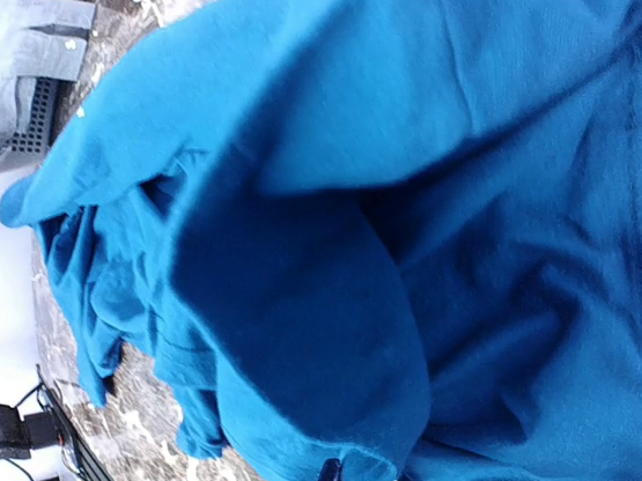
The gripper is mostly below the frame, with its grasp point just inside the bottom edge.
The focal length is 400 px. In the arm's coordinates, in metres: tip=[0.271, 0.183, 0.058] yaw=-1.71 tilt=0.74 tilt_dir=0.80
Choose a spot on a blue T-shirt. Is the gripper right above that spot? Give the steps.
Blue T-shirt: at (400, 231)
Spot straight below the gripper: (418, 419)
Gap right in the picture ≈ 0.000 m
Gap up in the picture ≈ 0.063 m
Picture right, in the arm's axes = (cos(yaw), sin(yaw)) = (cos(-1.71), sin(-1.71)) = (-0.139, -0.990)
Picture up, in the arm's axes = (-sin(yaw), cos(yaw)) = (0.990, -0.139)
Move = gap right * picture right + gap up * picture up = 0.000 * (-0.139, -0.990) + 0.063 * (0.990, -0.139) = (0.062, -0.009) m
Target = tip + move = (0.271, 0.183) + (0.062, -0.009) = (0.333, 0.174) m
Distance to move = sqrt(0.062^2 + (-0.009)^2) = 0.063 m
Lined up (within 0.02 m)? 0.063 >= 0.02, so no
